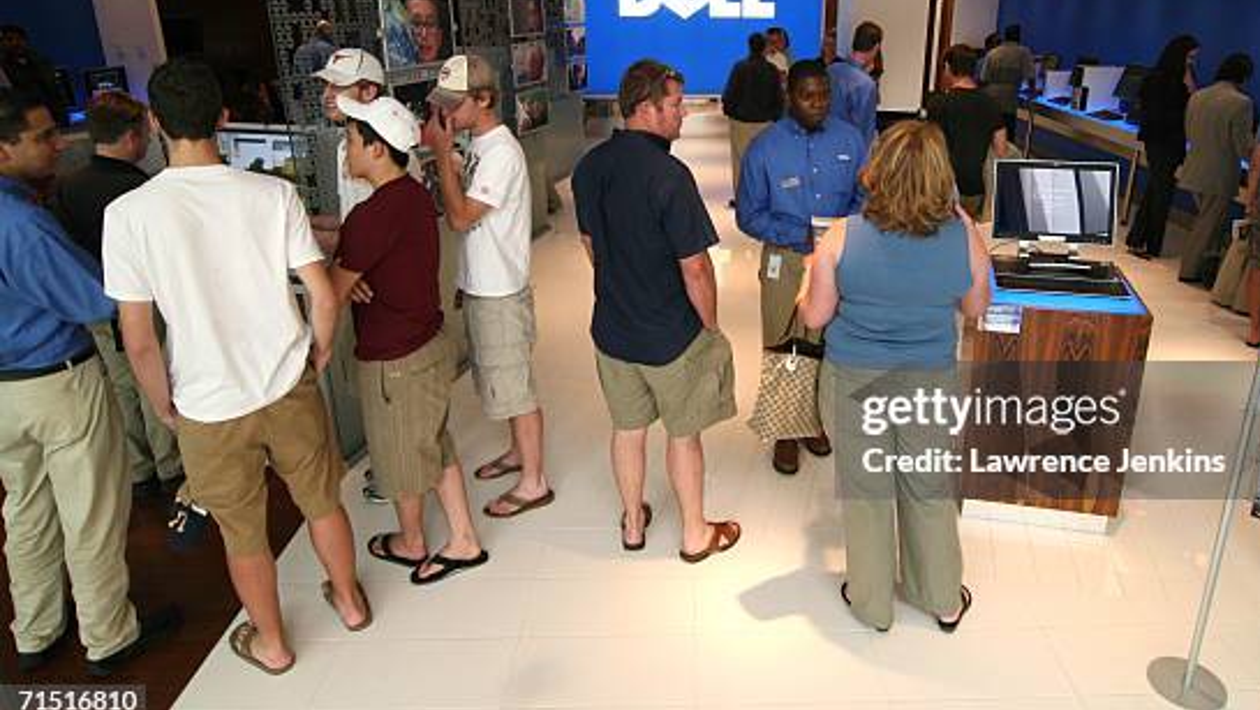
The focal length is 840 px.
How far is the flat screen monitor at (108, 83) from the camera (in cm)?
616.4
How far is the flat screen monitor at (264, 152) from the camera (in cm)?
338.3
